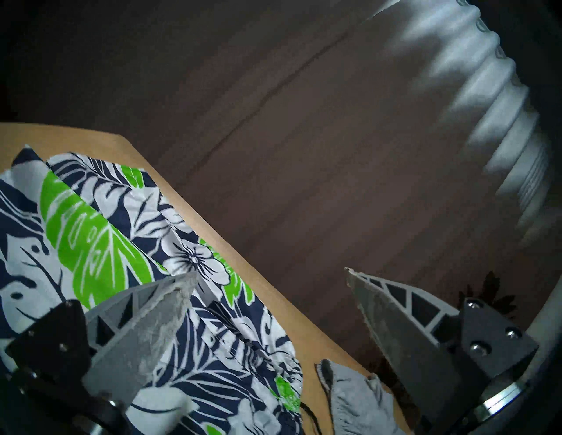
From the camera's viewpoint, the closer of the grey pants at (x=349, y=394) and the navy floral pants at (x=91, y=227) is the navy floral pants.
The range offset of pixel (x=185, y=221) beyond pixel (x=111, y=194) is 0.145 m.
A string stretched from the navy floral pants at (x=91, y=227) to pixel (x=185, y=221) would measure 0.249 m.
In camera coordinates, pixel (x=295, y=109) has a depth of 0.955 m.
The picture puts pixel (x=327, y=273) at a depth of 1.117 m.
